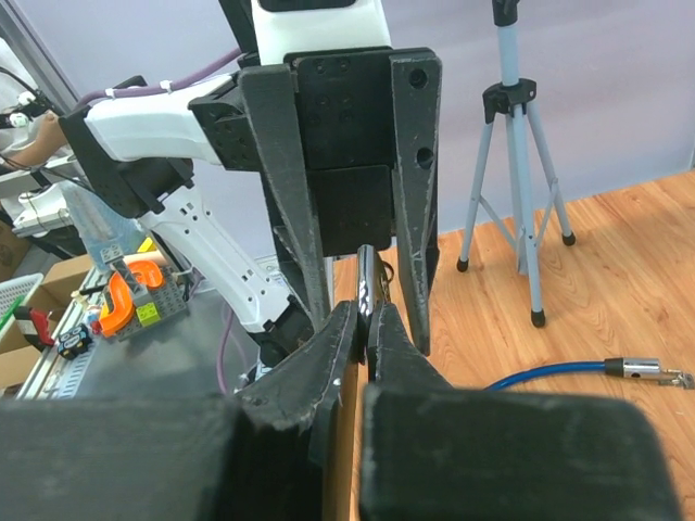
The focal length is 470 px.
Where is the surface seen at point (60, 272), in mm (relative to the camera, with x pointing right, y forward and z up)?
(-701, 1184, -30)

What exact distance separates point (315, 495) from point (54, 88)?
2.715ft

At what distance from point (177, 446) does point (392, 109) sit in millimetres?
191

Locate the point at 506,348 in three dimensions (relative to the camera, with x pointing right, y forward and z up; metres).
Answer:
(0.225, 0.642, -0.125)

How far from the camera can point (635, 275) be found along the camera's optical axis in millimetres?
666

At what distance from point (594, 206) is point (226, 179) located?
65.5cm

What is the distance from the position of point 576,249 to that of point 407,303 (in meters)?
0.65

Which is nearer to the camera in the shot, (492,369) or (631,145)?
(492,369)

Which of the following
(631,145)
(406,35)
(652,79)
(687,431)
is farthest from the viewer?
(631,145)

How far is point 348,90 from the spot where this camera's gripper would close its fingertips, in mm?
103

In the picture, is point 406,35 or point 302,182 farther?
point 406,35

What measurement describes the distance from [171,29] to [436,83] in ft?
2.06

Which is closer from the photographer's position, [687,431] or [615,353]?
[687,431]

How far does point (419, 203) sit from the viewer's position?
0.19 metres

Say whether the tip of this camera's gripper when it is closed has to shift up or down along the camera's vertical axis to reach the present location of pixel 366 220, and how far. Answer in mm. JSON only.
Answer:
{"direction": "up", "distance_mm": 37}

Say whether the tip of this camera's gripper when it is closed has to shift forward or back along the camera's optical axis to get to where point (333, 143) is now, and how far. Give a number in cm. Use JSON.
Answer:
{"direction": "forward", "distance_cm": 6.4}

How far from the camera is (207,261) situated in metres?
0.56

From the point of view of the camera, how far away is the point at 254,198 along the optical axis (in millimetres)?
865

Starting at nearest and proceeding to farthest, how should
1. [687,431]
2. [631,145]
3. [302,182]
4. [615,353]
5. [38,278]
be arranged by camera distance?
1. [302,182]
2. [687,431]
3. [615,353]
4. [631,145]
5. [38,278]

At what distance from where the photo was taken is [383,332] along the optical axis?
111 mm

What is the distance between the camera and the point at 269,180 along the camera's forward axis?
19.5 cm

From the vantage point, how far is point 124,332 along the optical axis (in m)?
0.89

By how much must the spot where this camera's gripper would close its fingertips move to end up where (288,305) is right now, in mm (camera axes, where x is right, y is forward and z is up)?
(-80, 466, -41)

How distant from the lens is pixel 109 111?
1.438 feet

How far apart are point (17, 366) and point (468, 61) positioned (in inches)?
40.29

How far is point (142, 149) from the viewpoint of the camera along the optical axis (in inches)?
17.48

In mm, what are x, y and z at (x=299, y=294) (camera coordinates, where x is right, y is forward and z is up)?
(-23, 231, -17)
